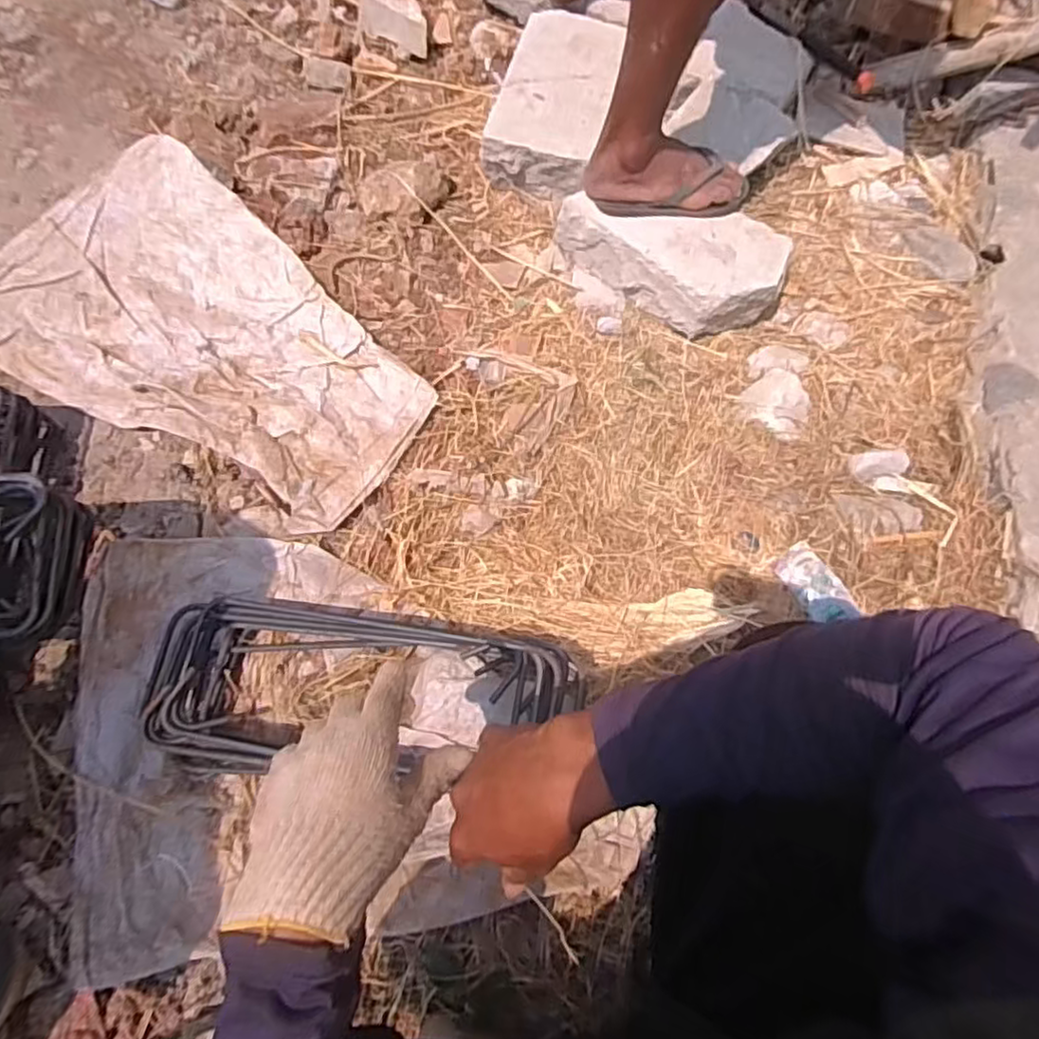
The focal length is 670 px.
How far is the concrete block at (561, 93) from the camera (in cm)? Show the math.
Edge pixels: (577, 14), (522, 191)
Real size ≈ 30.2 cm
Size in the image = √((577 − 522)² + (191 − 14)²) = 185 px
Distance from the camera = focal length × real size ÷ size in the image = 670 × 30.2 ÷ 185 = 109.4 cm
